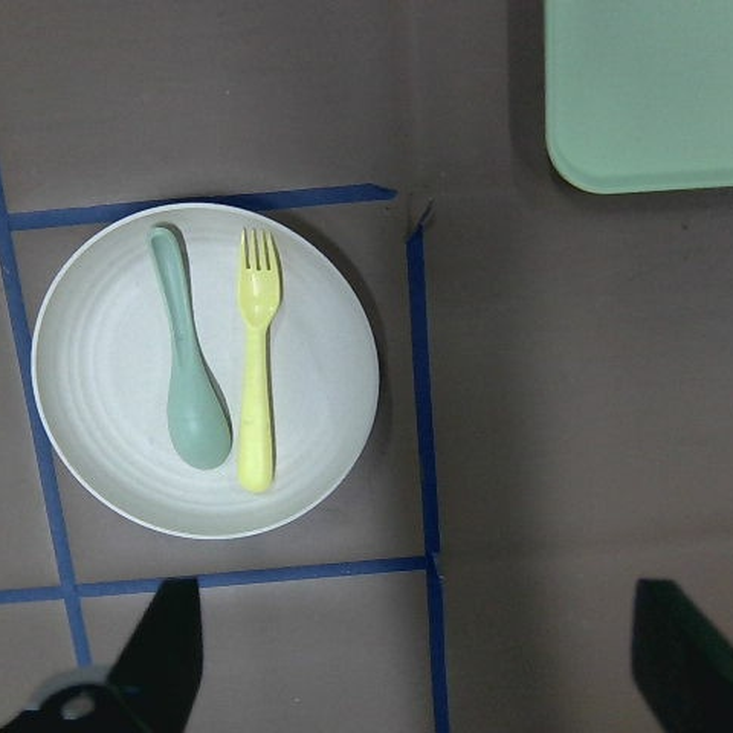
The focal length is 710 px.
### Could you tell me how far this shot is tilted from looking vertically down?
15 deg

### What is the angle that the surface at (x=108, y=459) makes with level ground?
18 deg

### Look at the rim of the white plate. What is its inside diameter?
0.194m

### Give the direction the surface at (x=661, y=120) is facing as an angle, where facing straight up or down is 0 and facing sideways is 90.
1 deg

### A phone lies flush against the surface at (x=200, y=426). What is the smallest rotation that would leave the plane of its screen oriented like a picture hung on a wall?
76 deg

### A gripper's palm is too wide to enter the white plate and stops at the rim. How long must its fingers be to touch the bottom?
0.021m

